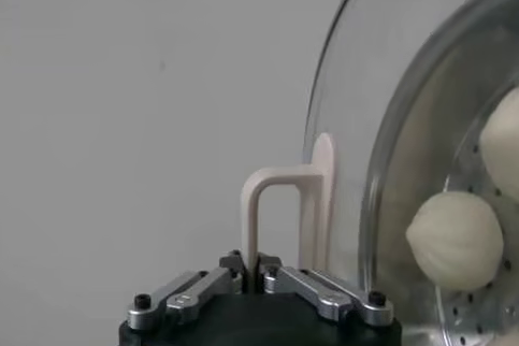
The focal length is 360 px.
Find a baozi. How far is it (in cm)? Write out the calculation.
Location: (455, 240)
Edges: (437, 193), (475, 288)
Size in pixels = sqrt((475 - 437)^2 + (288 - 193)^2) = 102 px
True size: about 7.7 cm
Distance from the camera = focal length * true size / size in pixels = 360 * 7.7 / 102 = 27.2 cm
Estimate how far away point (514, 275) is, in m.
0.242
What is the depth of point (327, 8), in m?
0.496
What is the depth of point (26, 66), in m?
0.518
